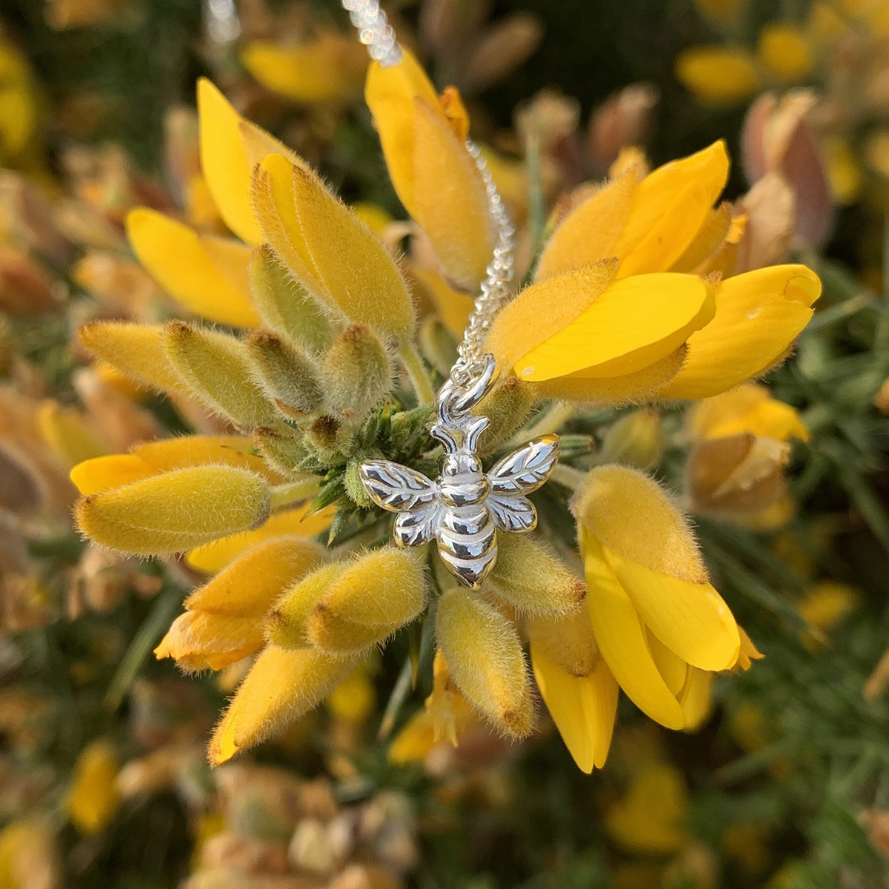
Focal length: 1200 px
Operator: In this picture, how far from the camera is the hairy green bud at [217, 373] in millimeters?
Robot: about 87 mm
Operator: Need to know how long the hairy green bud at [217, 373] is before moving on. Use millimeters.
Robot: about 10 mm
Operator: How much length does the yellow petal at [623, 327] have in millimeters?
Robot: about 14 mm
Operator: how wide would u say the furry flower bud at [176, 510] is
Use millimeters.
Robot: about 6 mm
